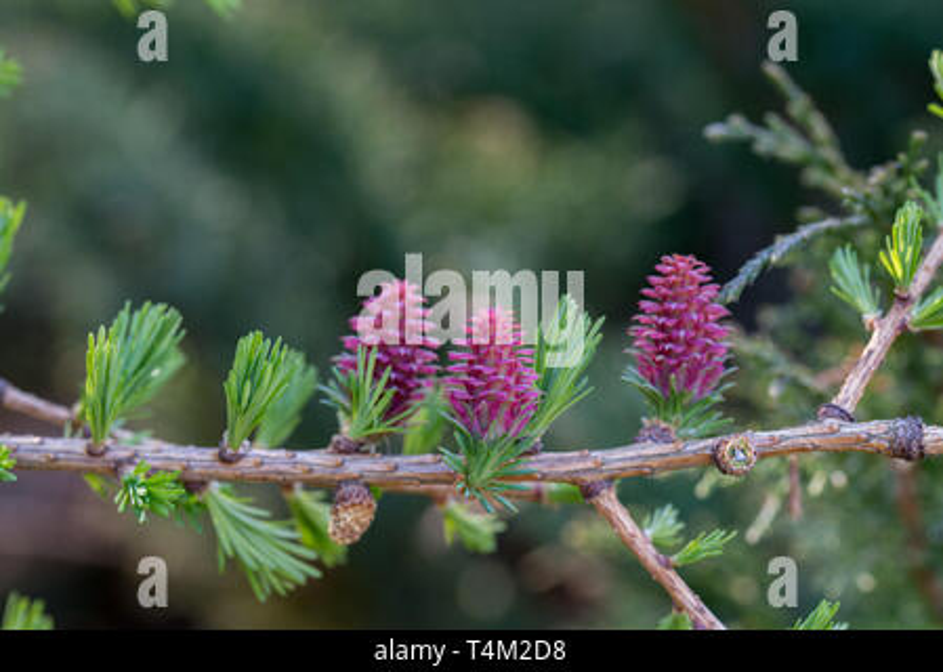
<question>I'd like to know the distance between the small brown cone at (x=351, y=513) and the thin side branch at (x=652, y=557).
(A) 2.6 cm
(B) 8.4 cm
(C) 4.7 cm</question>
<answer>C</answer>
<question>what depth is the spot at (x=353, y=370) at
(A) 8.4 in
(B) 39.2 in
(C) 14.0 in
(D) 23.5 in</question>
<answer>A</answer>
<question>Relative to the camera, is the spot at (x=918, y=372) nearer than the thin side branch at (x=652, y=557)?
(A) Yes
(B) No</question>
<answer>B</answer>
